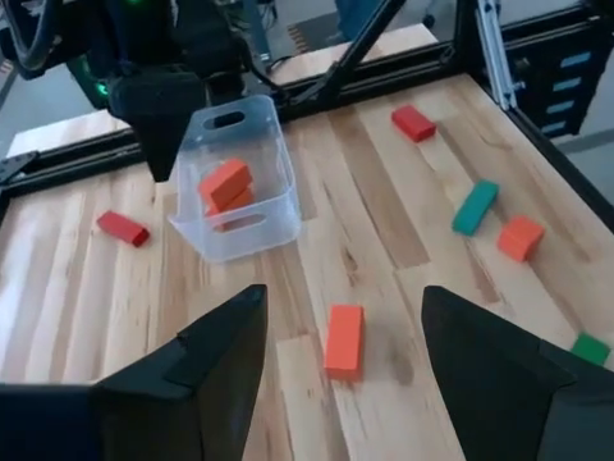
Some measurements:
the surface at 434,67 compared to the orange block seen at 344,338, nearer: The orange block seen at 344,338.
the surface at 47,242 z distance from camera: 56 centimetres.
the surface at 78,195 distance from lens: 61 centimetres.
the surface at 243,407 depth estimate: 8 centimetres.
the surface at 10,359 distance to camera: 45 centimetres.
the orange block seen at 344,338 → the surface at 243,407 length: 29 centimetres.
